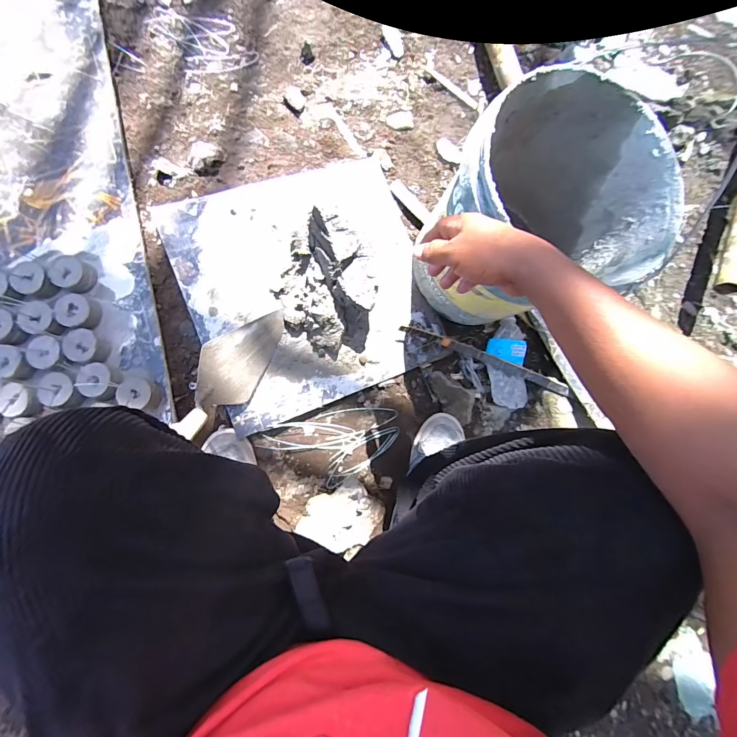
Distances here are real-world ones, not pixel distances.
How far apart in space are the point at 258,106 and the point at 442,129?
1.285ft

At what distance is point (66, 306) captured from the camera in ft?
1.906

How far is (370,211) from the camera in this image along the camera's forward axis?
0.730 meters

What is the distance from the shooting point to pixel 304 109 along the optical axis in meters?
0.750

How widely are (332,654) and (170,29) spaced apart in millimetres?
1070

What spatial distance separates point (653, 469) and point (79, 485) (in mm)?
360

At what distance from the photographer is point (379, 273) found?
717 mm

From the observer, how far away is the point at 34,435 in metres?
0.228

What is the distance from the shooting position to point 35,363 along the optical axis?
570 millimetres

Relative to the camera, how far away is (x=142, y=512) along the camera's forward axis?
0.794ft

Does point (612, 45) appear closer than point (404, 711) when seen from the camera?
No

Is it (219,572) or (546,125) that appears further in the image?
(546,125)

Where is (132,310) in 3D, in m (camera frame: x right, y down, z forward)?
(-0.402, -0.099, 0.621)

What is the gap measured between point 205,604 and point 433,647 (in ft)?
0.596

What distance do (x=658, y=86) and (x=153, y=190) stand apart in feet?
3.600

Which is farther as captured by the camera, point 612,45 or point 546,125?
point 612,45

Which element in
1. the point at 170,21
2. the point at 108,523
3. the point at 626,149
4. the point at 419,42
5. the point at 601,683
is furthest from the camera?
the point at 419,42

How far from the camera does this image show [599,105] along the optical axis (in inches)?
20.03

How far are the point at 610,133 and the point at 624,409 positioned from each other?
1.644 ft

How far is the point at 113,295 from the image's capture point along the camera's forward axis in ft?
2.033

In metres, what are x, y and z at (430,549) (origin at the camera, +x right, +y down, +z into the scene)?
(0.059, 0.170, 0.342)

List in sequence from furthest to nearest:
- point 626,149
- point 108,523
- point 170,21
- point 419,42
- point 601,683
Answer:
point 419,42
point 170,21
point 626,149
point 601,683
point 108,523

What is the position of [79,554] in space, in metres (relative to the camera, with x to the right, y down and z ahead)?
(-0.168, 0.108, 0.212)
